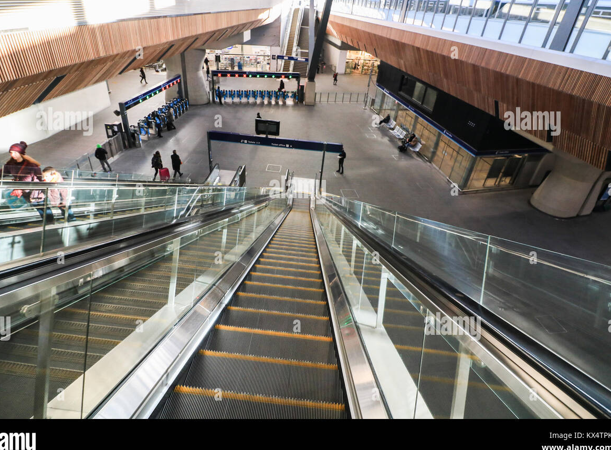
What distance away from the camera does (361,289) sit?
3802 mm

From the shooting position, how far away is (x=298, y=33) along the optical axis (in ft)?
136

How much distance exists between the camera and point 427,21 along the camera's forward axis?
12.1 meters

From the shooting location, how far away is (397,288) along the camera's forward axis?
2808 millimetres

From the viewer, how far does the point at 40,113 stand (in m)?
16.0

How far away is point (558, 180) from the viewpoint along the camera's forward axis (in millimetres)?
14151

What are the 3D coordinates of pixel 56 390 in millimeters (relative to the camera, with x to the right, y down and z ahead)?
(-1195, 795, 1666)

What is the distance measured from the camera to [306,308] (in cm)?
428

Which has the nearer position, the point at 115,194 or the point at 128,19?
the point at 115,194

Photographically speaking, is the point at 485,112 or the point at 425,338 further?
the point at 485,112

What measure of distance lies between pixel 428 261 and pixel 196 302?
2411mm

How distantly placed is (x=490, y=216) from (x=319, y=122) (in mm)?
13520

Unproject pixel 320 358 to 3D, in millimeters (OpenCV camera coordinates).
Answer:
(133, 1194, 3163)

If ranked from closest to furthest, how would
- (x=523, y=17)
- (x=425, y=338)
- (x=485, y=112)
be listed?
1. (x=425, y=338)
2. (x=523, y=17)
3. (x=485, y=112)

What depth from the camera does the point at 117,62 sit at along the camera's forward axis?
36.9 feet

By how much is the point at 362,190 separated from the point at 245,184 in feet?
17.6

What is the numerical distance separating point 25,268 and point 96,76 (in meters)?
11.7

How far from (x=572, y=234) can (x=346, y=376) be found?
47.8 feet

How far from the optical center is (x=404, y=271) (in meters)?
2.93

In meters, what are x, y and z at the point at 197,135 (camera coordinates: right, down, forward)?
(-6.39, -5.25, 20.16)

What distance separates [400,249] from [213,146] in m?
16.6

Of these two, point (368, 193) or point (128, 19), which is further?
point (368, 193)

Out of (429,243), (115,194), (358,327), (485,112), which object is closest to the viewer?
(358,327)
